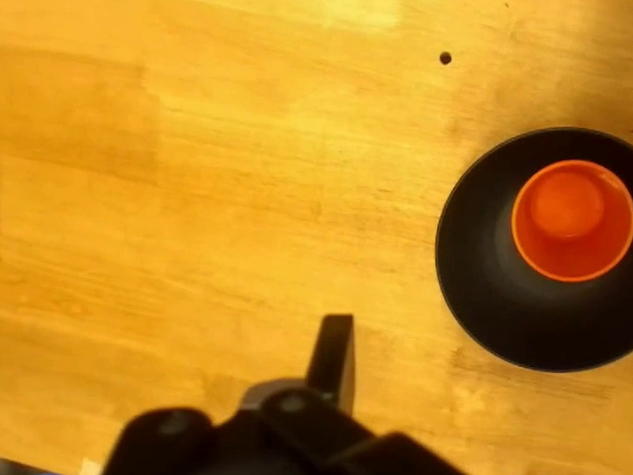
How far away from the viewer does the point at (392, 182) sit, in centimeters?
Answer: 52.9 centimeters, roughly.
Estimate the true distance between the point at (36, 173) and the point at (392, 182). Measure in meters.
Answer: Close to 0.325 meters.
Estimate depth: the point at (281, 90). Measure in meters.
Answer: Approximately 0.546 meters.
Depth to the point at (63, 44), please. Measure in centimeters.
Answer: I'd say 59.8 centimeters.
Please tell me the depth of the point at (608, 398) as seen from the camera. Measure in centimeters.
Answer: 50.2 centimeters from the camera.
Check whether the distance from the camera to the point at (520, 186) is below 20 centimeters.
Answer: No.
